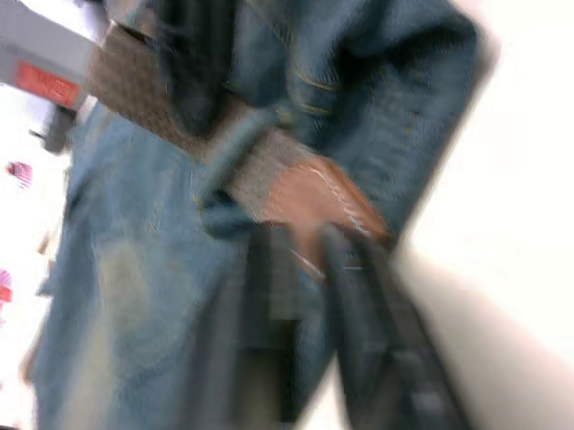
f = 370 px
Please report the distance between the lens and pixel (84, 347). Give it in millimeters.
The camera is 259 millimeters from pixel (84, 347).
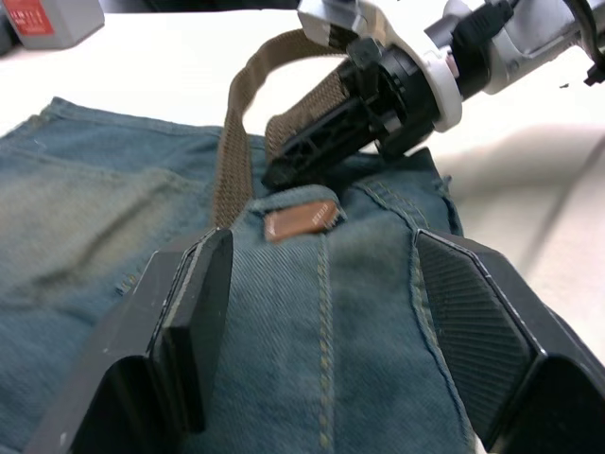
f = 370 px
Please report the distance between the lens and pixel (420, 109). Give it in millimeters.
The camera is 191 millimeters from pixel (420, 109).
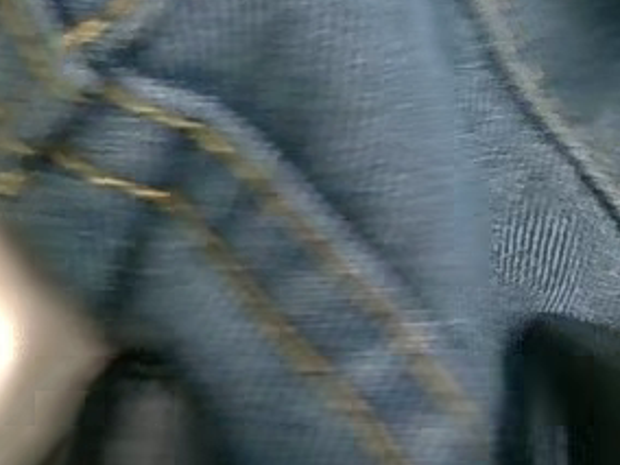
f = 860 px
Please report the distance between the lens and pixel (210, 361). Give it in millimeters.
The camera is 80 millimeters from pixel (210, 361).
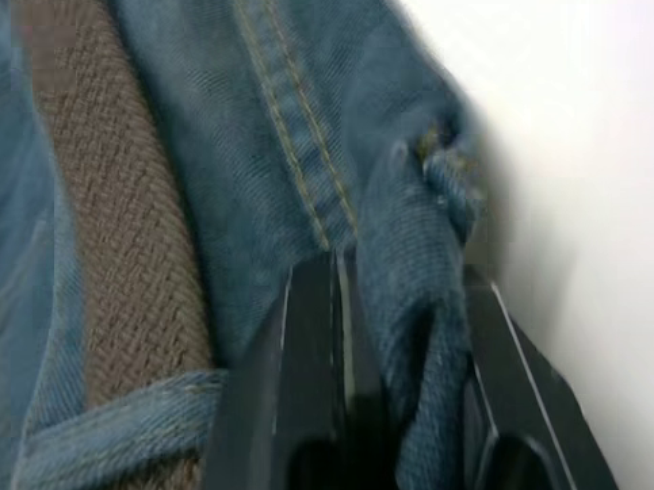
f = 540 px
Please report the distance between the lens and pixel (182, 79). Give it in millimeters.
The camera is 118 millimeters from pixel (182, 79).
